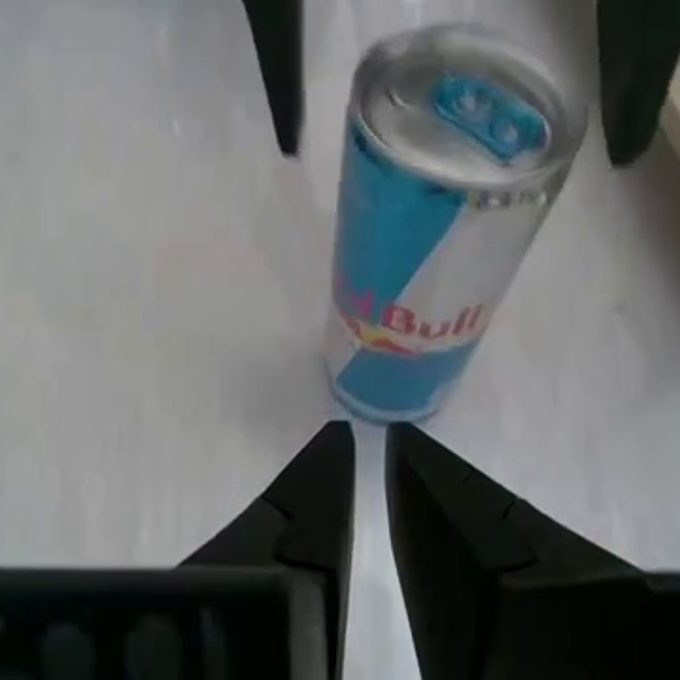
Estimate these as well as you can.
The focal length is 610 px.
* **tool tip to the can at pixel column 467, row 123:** 71 mm.
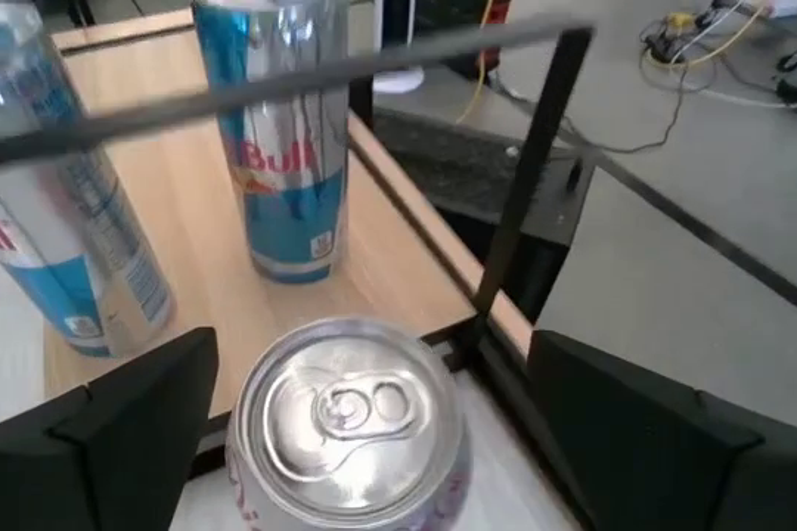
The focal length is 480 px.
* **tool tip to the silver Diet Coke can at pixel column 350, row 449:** 52 mm.
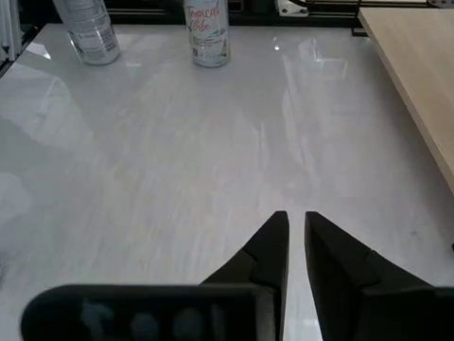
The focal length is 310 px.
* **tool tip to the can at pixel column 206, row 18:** 361 mm.
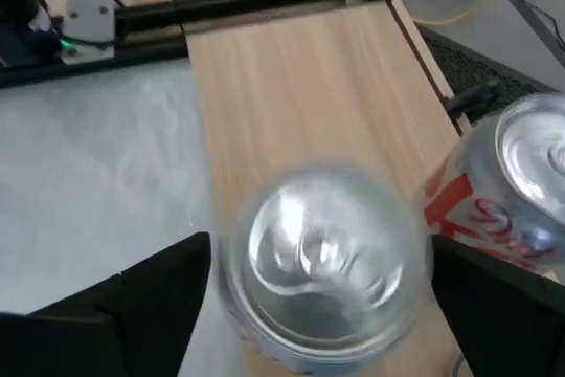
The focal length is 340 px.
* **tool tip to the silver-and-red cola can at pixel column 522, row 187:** 75 mm.
